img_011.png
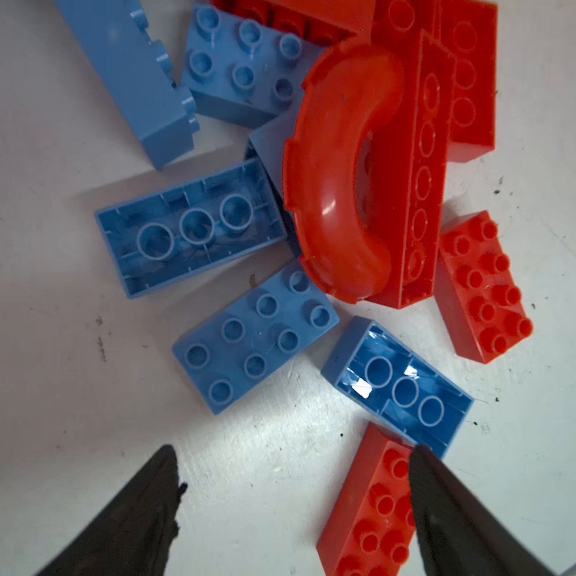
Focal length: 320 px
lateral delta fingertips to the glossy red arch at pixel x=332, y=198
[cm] Approximately 1.4 cm right.
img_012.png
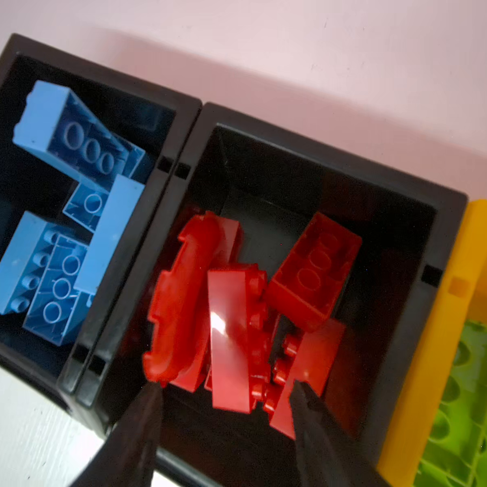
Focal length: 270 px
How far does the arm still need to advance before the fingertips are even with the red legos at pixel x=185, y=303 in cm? Looks like 4.6 cm.
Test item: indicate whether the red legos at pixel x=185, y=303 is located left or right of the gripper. Left, no doubt.
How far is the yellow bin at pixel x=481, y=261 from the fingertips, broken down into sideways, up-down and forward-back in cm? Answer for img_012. 9.9 cm right, 3.4 cm up and 3.1 cm forward in the gripper frame.
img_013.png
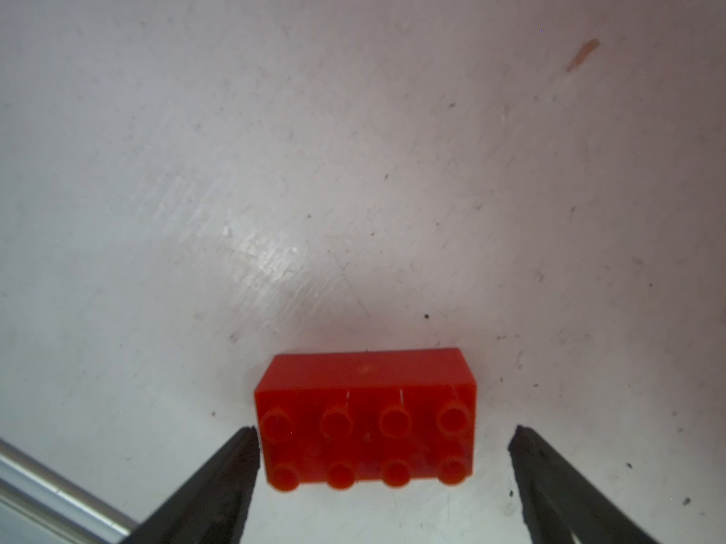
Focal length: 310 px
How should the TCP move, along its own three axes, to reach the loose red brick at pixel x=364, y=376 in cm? Approximately 0.7 cm left, 2.1 cm up and 0.6 cm forward.
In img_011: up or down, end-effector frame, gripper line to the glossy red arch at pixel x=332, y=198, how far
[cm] You need 6.2 cm up.
